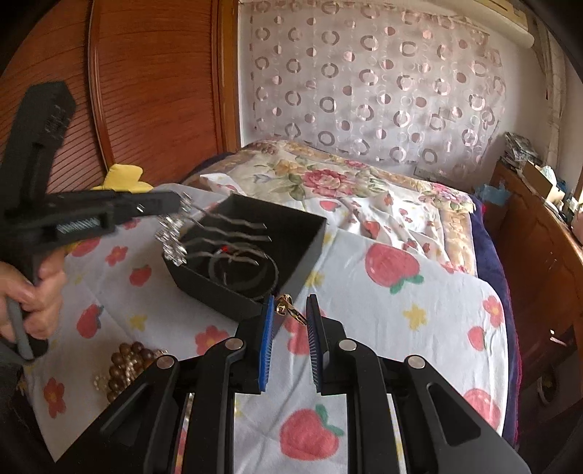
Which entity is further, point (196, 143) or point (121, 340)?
point (196, 143)

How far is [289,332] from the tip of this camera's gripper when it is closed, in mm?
87

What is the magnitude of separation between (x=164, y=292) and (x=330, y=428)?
0.732 feet

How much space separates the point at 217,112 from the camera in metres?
1.078

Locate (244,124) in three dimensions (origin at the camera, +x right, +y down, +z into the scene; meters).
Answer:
(-0.477, -1.258, 2.059)

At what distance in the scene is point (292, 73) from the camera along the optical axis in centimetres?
155.9

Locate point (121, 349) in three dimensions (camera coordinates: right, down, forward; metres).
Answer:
(-0.161, 0.099, 0.152)

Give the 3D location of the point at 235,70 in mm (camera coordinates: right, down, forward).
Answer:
(-533, -1694, 1641)

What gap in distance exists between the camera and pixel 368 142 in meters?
1.732

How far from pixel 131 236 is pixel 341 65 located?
6.337ft

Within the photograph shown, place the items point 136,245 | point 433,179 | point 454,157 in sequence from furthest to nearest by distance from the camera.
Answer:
point 433,179
point 454,157
point 136,245

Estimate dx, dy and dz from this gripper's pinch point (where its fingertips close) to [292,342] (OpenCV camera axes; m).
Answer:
(0.000, 0.053, 0.066)

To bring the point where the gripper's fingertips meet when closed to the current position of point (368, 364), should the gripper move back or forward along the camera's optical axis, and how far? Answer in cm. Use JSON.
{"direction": "back", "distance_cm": 6.2}

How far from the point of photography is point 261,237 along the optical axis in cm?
28.3

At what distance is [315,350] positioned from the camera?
0.266 ft

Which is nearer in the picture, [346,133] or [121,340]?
[121,340]

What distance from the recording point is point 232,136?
2.041m

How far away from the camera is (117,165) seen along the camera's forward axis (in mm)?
496

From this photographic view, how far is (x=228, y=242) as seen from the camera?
11.14 inches

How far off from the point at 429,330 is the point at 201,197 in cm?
40.9

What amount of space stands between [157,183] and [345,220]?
854mm

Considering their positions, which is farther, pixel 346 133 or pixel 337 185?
pixel 346 133

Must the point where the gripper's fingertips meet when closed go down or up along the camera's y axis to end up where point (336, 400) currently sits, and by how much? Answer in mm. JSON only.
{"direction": "down", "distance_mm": 93}

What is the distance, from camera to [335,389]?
0.067 m

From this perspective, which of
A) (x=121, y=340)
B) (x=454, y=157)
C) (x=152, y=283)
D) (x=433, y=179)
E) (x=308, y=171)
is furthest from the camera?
(x=433, y=179)

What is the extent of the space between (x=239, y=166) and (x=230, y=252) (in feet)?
2.905

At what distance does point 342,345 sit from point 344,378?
13 millimetres
